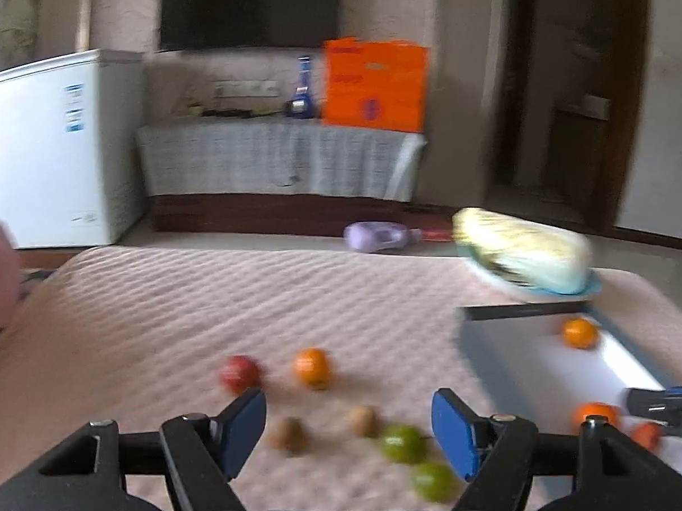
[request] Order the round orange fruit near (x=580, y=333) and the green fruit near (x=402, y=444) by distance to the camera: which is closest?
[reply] green fruit
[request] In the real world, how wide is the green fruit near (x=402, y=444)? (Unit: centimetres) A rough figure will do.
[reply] 3
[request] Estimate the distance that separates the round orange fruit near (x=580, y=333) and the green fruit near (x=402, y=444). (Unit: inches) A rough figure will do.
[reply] 10
